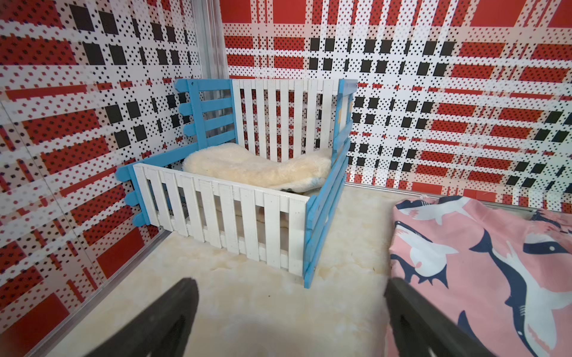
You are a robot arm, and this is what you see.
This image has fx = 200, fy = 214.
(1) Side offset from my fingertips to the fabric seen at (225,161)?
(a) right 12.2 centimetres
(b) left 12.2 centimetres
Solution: (b)
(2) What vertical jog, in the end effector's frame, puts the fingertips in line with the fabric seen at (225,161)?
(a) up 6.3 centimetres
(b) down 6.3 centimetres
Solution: (b)
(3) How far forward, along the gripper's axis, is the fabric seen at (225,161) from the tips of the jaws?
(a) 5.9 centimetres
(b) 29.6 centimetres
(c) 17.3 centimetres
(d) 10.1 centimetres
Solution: (b)
